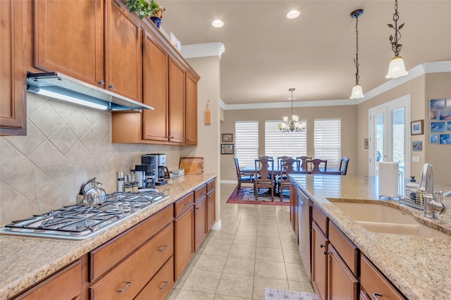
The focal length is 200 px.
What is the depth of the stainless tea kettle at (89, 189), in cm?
143.9
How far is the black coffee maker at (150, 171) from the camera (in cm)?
217.9
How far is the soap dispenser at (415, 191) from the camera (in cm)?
144.6
